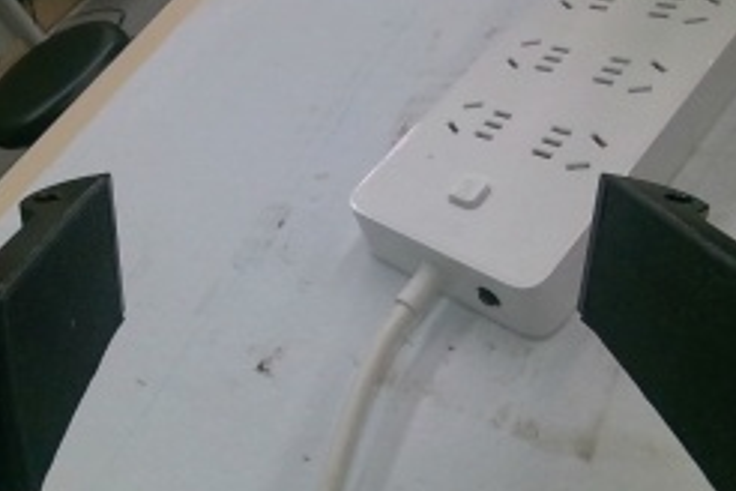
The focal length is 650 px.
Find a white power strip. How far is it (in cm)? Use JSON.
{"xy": [593, 94], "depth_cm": 24.4}
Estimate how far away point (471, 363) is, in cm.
22.4
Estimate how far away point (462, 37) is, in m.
0.350
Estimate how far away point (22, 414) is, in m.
0.071
